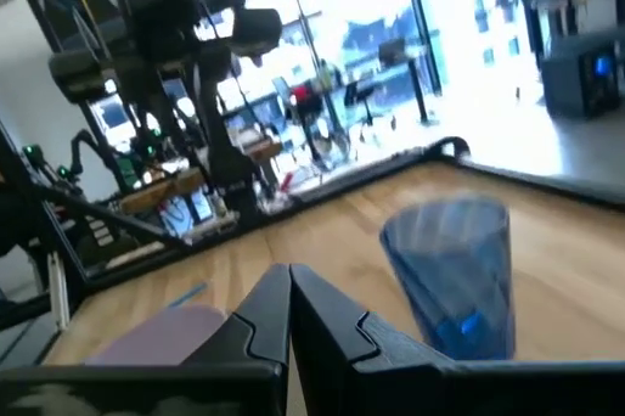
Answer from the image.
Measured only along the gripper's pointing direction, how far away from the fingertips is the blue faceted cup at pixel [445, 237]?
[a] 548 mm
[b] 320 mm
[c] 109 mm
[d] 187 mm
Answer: [d]
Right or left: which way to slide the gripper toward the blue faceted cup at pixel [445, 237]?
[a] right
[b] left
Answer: [a]
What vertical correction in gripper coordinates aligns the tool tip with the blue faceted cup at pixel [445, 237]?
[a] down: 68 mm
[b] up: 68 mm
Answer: [a]
